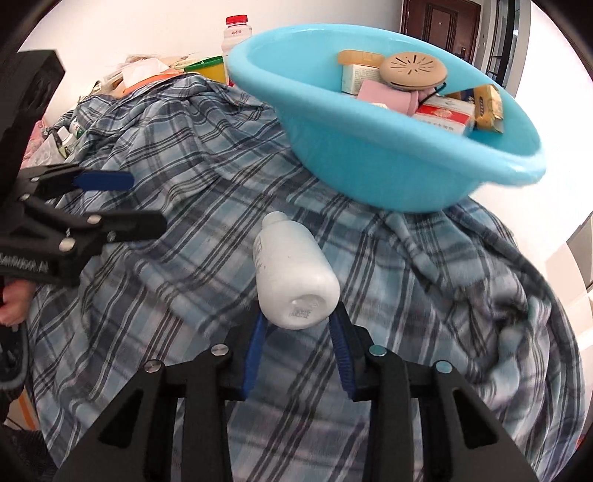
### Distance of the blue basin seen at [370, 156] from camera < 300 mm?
Yes

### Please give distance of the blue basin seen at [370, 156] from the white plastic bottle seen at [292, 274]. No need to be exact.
Roughly 85 mm

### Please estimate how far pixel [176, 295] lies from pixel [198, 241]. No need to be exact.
Roughly 61 mm

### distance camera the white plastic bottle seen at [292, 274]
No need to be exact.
Roughly 97 mm

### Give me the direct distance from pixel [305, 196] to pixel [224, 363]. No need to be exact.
Roughly 167 mm

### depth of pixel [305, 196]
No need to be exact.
Roughly 208 mm

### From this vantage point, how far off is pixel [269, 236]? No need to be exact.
Roughly 130 mm

